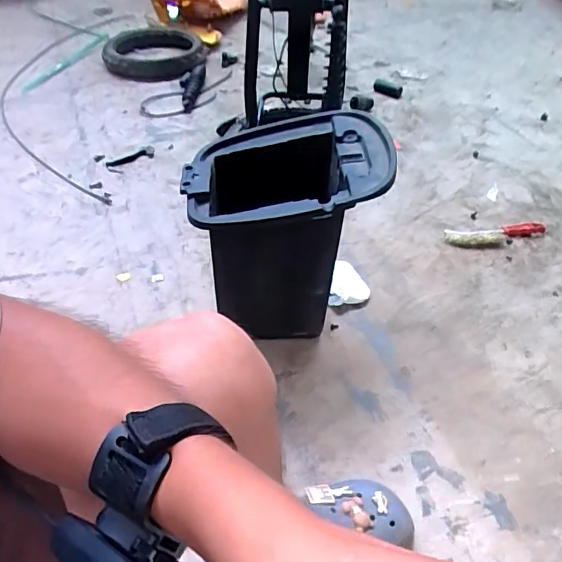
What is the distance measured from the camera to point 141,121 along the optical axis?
125.0 centimetres

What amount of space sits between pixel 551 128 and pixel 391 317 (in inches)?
36.65

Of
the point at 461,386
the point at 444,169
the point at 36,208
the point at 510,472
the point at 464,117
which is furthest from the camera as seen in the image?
the point at 464,117

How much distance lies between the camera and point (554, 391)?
82.6 centimetres

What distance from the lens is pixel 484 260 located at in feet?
3.42

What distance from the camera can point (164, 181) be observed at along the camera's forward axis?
3.836 ft

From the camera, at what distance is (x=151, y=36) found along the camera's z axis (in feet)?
4.51

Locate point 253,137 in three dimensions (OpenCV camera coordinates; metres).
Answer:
(-0.042, -0.223, 0.768)

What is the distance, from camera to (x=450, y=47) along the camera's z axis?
70.42 inches

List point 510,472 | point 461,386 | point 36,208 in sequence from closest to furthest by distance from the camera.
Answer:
point 510,472 → point 461,386 → point 36,208

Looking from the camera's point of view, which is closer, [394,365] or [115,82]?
[394,365]

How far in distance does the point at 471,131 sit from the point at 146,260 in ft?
3.26

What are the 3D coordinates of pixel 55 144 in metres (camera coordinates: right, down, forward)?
(-0.542, -0.328, 1.192)

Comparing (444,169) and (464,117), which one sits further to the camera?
(464,117)

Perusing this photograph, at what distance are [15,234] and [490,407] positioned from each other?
97.7 cm

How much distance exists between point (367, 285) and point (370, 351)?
0.16 metres

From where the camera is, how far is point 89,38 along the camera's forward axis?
1.53 meters

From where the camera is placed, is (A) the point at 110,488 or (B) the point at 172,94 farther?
(B) the point at 172,94

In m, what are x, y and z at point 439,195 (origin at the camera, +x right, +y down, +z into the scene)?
(0.381, -0.206, 1.191)

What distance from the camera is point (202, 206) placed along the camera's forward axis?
2.284 ft

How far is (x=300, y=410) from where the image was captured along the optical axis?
79.6 cm

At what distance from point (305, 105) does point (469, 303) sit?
0.66 metres

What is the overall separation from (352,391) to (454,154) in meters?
0.80
